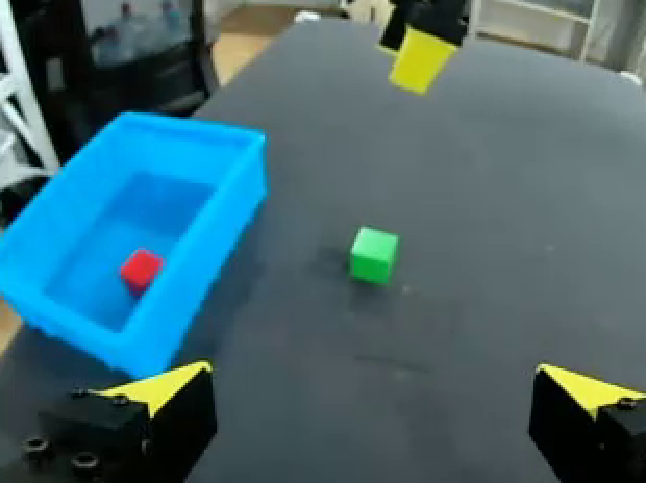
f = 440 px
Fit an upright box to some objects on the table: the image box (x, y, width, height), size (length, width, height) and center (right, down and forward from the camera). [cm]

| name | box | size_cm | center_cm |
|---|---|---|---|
| green cube | [348, 227, 50, 58] | [3.3, 3.0, 3.0] | [4.1, 1.4, 35.3] |

